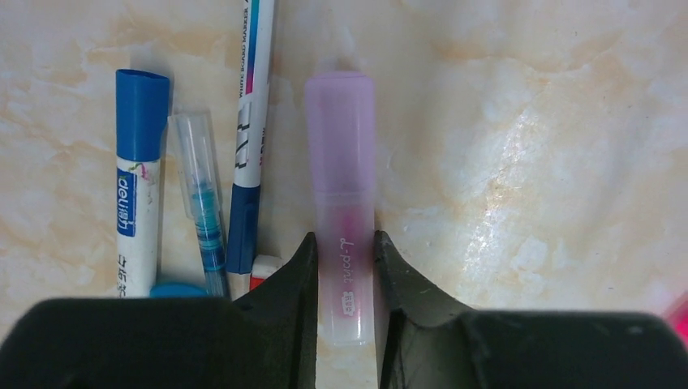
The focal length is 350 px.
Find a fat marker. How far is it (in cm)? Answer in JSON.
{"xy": [134, 219], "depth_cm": 13.6}
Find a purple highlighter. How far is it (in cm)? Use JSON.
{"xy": [341, 170], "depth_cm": 12.3}
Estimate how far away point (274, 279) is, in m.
0.094
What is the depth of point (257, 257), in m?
0.152
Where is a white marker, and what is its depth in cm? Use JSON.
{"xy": [247, 146], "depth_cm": 12.9}
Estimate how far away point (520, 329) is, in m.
0.033
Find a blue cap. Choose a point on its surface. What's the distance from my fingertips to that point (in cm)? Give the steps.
Where the fingertips would meet: at (349, 240), depth: about 14.9 cm
Blue cap: at (142, 113), depth: about 12.3 cm
Ahead = object depth - fingertip depth = 12.3 - 14.9 = -2.6 cm
Right of the fingertips: about -7.4 cm
Down from the fingertips: about -4.8 cm
Straight-line distance = sqrt(ahead^2 + right^2 + down^2) = sqrt((-2.6)^2 + (-7.4)^2 + (-4.8)^2) = 9.2 cm
